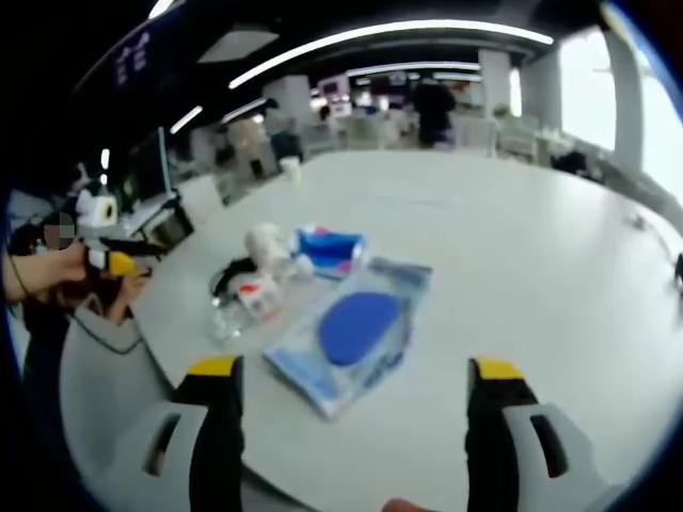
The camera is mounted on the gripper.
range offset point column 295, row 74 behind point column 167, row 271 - 327cm
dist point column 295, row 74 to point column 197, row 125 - 244cm
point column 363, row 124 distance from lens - 221cm
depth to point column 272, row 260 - 32cm
